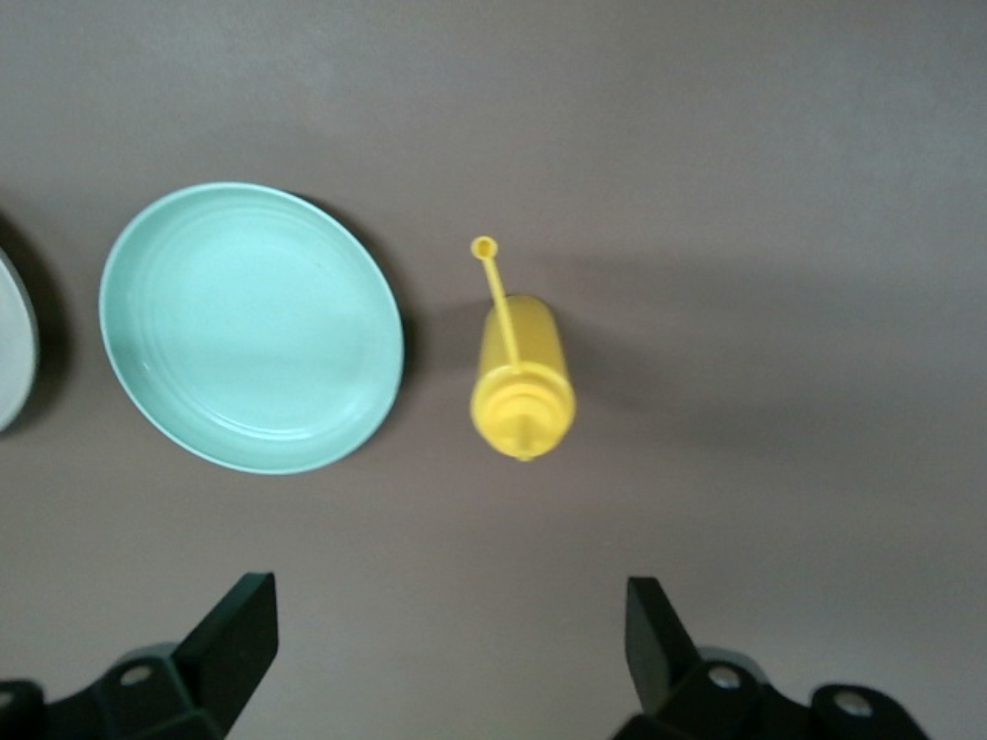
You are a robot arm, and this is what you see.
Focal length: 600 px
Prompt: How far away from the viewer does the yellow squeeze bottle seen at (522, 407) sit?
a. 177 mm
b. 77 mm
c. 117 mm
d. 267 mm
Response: d

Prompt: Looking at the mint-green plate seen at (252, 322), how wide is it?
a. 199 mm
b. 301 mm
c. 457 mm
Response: a

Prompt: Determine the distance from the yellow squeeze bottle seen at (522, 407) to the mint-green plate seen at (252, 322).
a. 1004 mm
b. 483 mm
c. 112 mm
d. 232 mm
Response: d

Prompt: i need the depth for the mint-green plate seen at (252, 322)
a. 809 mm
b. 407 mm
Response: b

